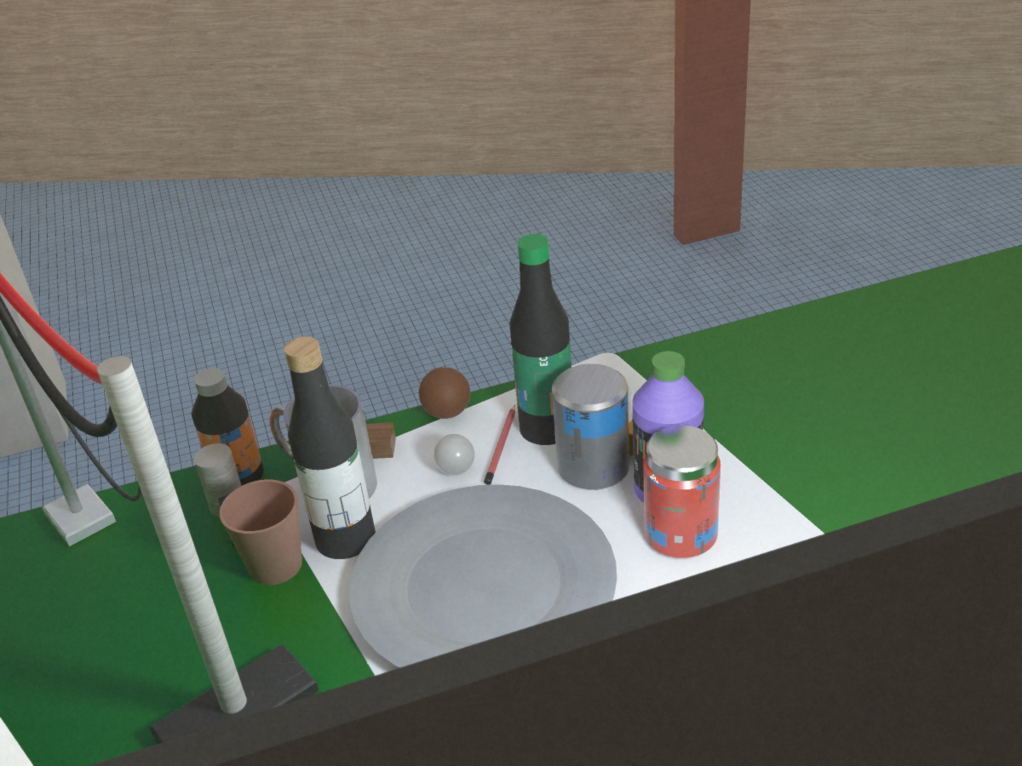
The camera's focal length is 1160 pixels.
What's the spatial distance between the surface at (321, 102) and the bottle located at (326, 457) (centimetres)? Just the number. 279.7
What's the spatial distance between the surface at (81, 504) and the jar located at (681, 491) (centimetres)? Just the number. 61.0
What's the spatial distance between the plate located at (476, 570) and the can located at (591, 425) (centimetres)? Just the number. 17.5
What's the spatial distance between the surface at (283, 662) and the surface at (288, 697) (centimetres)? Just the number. 3.9
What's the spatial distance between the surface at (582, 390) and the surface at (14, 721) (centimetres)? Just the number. 58.5
